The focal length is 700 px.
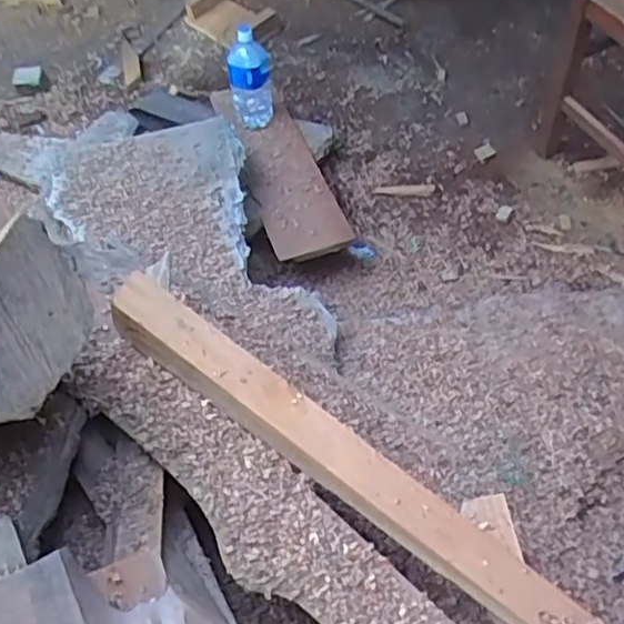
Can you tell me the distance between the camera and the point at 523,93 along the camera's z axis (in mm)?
1733

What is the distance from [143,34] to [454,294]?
3.578 feet

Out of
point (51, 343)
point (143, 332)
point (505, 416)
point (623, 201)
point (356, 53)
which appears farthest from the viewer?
point (356, 53)

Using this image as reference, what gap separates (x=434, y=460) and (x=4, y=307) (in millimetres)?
634

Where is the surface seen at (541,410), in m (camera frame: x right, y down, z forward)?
(0.367, 0.157, 1.123)

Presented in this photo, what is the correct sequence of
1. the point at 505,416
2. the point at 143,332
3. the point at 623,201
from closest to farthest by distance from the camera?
the point at 143,332 < the point at 505,416 < the point at 623,201

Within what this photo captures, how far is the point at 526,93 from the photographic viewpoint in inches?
68.05

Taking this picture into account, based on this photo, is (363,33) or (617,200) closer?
(617,200)

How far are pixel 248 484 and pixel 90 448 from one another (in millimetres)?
209

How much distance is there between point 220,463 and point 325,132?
1.044m

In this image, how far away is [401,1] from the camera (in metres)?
1.938

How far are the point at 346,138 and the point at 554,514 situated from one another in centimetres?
100.0

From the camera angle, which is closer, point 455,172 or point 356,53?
point 455,172

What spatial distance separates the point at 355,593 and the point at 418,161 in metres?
1.142

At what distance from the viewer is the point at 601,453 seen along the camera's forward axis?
3.561ft

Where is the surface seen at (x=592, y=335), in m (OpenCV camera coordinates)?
(0.498, 0.042, 1.246)

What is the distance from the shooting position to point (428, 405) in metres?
1.125

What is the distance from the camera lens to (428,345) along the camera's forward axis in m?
1.212

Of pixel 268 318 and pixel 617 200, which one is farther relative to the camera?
pixel 617 200

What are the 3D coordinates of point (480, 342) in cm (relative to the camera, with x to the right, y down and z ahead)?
(29.0, 5.3, 121.2)

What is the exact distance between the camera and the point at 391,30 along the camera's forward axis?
1.883 meters

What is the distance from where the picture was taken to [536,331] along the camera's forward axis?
1262mm

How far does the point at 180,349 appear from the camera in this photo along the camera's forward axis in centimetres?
72.2
